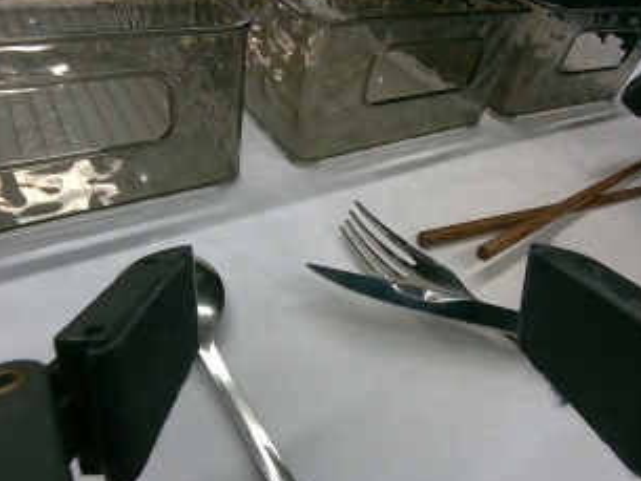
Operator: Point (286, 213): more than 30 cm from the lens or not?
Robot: No.
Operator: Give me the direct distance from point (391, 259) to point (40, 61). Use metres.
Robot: 0.142 m.
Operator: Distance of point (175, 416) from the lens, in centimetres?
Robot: 13.7 cm.
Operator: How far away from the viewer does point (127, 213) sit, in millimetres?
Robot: 197 mm.
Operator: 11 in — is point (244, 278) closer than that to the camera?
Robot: Yes.
